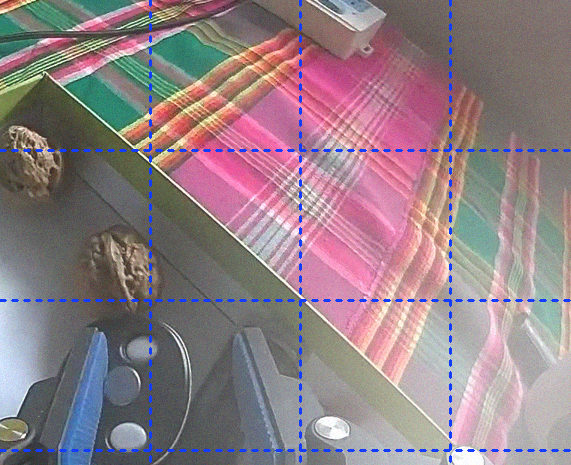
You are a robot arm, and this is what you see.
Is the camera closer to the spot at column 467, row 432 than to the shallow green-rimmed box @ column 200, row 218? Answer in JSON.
{"estimate": false}
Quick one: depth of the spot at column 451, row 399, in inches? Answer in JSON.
{"estimate_in": 7.5}
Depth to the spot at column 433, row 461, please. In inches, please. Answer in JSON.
{"estimate_in": 3.2}
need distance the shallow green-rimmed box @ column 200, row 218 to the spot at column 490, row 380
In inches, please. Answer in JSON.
{"estimate_in": 6.5}
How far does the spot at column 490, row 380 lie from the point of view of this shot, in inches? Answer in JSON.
{"estimate_in": 8.1}
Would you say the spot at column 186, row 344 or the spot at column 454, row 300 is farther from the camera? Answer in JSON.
{"estimate": "spot at column 454, row 300"}
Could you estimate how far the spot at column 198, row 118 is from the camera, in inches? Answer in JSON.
{"estimate_in": 8.2}
